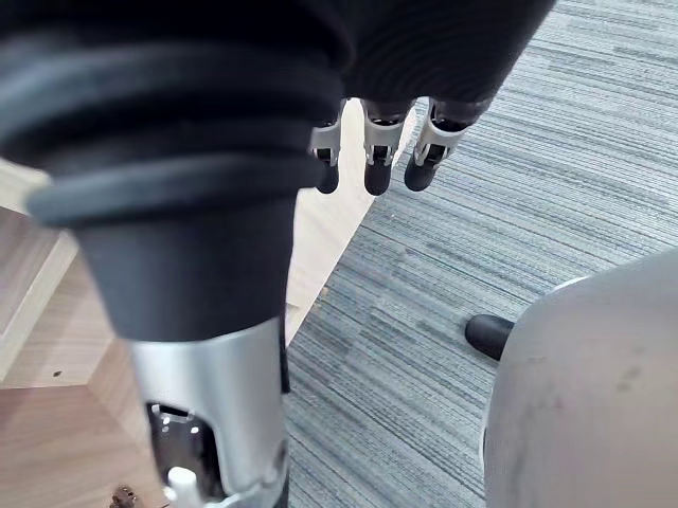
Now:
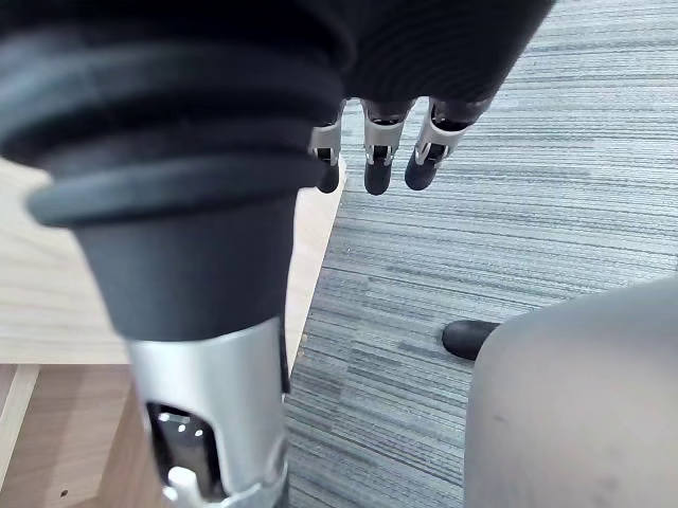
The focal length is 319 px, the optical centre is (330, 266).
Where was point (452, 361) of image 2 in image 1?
[468, 352]
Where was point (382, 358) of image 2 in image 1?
[398, 331]
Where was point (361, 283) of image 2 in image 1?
[397, 252]
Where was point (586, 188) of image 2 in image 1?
[662, 218]
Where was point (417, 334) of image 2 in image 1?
[440, 318]
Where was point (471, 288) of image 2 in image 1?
[509, 287]
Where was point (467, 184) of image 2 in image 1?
[539, 180]
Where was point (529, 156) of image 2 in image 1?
[613, 167]
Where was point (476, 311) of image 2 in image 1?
[506, 311]
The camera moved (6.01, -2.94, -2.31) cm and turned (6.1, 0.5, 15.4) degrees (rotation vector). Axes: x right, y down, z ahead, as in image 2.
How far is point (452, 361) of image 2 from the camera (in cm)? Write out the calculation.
Same point in image 1: (468, 352)
Lens distortion: small
Corrected for the turn = (468, 352) rotated by (-6.1, -0.5, -15.4) degrees = (492, 348)
Parallax in x = 492 - 452 = 40 px
Pixels from centre = 492 - 330 = 162 px
Depth = (focal length * move right - pixels from centre * move ahead) / parallax = (319 * 6.01 - 162 * (-2.31)) / 40 = (1917.19 - (-374.22)) / 40 = 2291.41 / 40 = 57.3 cm
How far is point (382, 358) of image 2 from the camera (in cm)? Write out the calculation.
Same point in image 1: (398, 331)
Lens distortion: small
Corrected for the turn = (398, 331) rotated by (-6.1, -0.5, -15.4) degrees = (417, 346)
Parallax in x = 417 - 382 = 35 px
Pixels from centre = 417 - 330 = 87 px
Depth = (focal length * move right - pixels from centre * move ahead) / parallax = (319 * 6.01 - 87 * (-2.31)) / 35 = (1917.19 - (-200.97)) / 35 = 2118.16 / 35 = 60.5 cm
